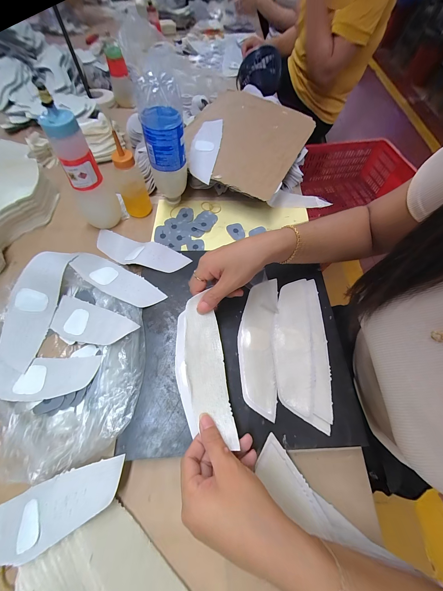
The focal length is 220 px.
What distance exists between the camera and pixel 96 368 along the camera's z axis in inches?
11.92

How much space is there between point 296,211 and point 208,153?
0.216m

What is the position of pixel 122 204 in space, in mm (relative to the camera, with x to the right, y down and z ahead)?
(-202, -184, 455)

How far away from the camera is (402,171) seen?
0.989 metres

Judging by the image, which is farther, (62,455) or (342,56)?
(342,56)

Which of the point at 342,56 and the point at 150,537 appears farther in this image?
the point at 342,56

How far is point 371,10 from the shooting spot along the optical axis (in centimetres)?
65.0

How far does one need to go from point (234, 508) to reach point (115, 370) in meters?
0.200

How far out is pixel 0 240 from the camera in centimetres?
39.2

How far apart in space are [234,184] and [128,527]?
0.504 m

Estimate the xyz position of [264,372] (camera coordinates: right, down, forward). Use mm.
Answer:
(58, 105, 305)

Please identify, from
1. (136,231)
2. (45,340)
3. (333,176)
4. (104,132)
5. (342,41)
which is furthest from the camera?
(333,176)

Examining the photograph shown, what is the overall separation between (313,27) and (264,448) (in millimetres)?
1207

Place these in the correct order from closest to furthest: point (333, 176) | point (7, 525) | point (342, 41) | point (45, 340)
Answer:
1. point (7, 525)
2. point (45, 340)
3. point (342, 41)
4. point (333, 176)

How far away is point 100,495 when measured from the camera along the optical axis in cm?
23.5

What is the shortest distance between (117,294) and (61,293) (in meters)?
0.099

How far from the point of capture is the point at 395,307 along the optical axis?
0.736 ft

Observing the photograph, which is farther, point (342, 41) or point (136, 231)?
point (342, 41)

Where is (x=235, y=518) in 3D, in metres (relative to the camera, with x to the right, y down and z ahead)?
(0.011, 0.171, 0.172)

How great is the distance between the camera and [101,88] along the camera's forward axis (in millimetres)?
708

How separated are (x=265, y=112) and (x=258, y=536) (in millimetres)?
705

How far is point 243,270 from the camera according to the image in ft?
0.894

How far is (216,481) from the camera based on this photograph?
19.1cm
